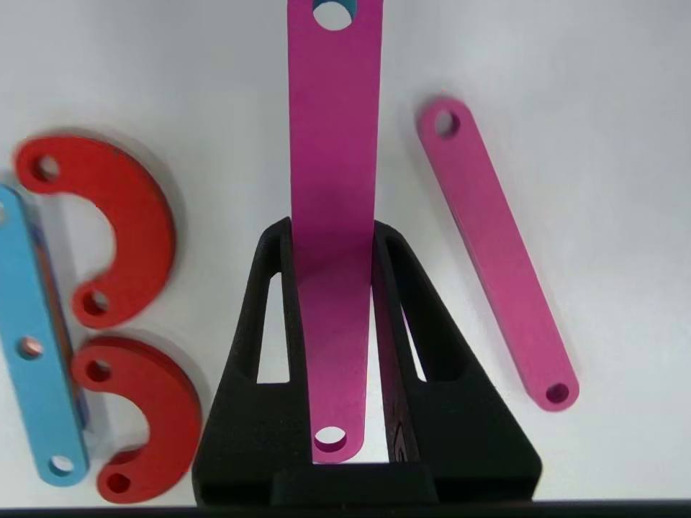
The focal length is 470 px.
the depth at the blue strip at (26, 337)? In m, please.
0.16 meters
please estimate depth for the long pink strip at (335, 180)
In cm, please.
11 centimeters
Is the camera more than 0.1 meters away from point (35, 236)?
yes
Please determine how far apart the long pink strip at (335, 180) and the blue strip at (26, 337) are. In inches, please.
5 inches
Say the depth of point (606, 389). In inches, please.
8 inches
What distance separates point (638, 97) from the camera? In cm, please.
17 centimeters
